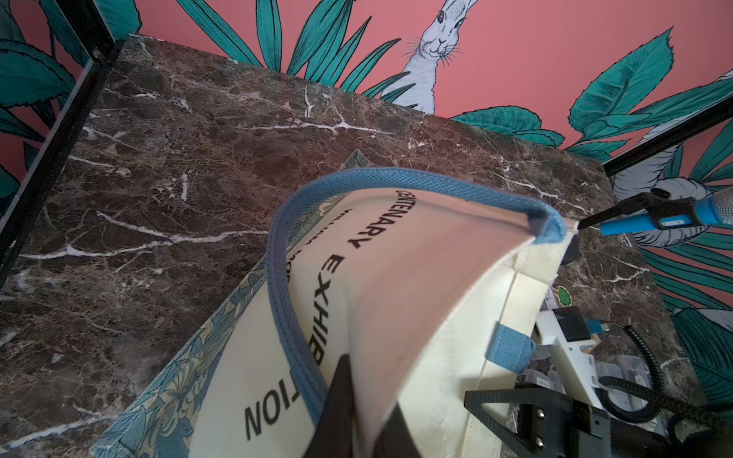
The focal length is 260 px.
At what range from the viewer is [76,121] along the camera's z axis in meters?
0.378

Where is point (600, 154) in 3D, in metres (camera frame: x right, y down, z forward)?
(0.676, -0.177, 0.721)

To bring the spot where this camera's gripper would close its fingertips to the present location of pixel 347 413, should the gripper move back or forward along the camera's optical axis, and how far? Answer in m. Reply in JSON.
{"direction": "back", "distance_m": 0.026}

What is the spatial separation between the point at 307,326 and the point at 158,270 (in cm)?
30.0

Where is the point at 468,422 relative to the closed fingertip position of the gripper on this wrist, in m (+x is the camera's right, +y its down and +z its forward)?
(0.095, 0.114, 0.130)

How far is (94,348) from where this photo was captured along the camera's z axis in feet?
0.867

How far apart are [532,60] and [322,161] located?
0.436 m

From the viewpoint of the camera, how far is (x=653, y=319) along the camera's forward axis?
54.9 cm

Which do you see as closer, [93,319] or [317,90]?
[93,319]

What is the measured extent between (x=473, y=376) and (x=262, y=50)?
542 millimetres

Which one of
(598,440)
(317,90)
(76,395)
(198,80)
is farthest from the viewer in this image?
(317,90)

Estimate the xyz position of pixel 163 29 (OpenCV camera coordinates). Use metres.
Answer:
(-0.319, -0.293, 0.416)

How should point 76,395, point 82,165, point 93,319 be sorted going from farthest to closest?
1. point 82,165
2. point 93,319
3. point 76,395

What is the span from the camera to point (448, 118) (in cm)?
59.1

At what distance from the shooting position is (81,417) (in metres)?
0.244

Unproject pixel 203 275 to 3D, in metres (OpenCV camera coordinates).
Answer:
(-0.195, 0.063, 0.320)

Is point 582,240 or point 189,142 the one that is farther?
point 582,240

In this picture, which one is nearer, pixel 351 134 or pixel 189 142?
pixel 189 142

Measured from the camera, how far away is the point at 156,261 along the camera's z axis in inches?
12.21

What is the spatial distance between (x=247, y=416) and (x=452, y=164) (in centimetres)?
52.6

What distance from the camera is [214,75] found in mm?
434

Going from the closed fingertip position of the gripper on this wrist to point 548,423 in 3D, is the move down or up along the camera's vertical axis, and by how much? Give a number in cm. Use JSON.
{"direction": "down", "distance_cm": 11.3}

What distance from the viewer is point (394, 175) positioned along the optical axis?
0.143m

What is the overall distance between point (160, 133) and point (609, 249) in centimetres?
90.7

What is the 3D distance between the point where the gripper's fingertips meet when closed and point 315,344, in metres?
0.019

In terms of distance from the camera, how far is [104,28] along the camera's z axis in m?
0.406

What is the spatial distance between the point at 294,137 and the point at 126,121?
0.230 m
